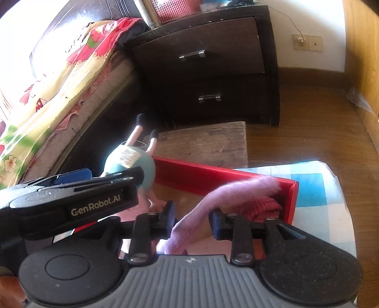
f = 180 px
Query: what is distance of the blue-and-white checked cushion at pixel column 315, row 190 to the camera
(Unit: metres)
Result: 0.213 m
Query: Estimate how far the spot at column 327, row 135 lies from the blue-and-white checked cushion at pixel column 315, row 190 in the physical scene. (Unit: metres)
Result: 0.527 m
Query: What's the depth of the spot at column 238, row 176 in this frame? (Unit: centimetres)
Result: 20.3 cm
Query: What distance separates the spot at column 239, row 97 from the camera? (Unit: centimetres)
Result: 61.0 cm
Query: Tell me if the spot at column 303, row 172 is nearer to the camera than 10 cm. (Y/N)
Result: N
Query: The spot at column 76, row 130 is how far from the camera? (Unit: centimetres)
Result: 44.8 cm
